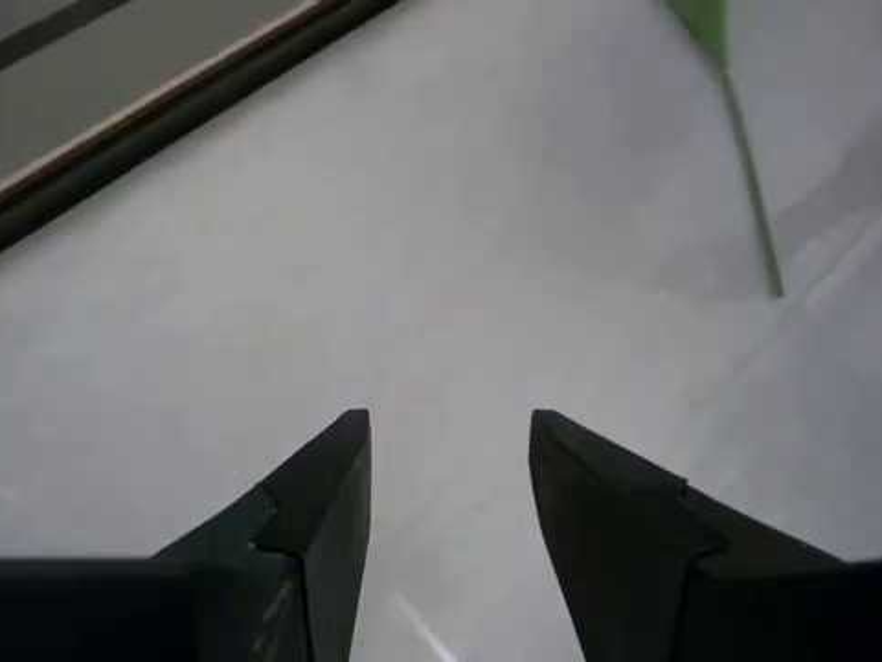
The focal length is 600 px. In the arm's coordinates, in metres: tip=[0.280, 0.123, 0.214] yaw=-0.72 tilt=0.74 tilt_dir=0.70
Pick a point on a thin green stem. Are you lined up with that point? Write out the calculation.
Thin green stem: at (745, 149)
Spot straight below the gripper: (364, 529)
Error right in the image ≈ 0.261 m
Error up in the image ≈ 0.256 m
Image right, in the arm's axes = (cos(yaw), sin(yaw)) = (cos(-0.72), sin(-0.72)) = (0.752, -0.659)
Image up, in the arm's axes = (-sin(yaw), cos(yaw)) = (0.659, 0.752)
Move = error right × image right + error up × image up = 0.261 × (0.752, -0.659) + 0.256 × (0.659, 0.752) = (0.365, 0.021) m
Goal = tip + move = (0.280, 0.123) + (0.365, 0.021) = (0.645, 0.144) m
Distance to move = √(0.365² + 0.021²) = 0.366 m
Lined up (within 0.02 m)? 0.366 ≥ 0.02, so no
